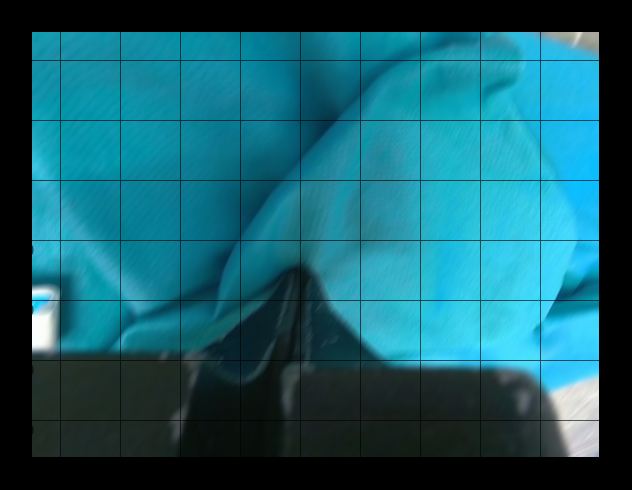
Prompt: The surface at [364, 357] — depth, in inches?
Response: 3.2

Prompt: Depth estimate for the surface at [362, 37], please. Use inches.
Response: 4.2

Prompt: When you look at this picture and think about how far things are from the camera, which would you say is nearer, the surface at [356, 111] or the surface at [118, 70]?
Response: surface at [118, 70]

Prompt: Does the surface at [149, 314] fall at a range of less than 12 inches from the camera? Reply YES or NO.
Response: YES

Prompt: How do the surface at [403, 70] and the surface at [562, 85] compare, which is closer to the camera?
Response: surface at [403, 70]

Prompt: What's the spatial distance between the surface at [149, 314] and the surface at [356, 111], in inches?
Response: 3.4

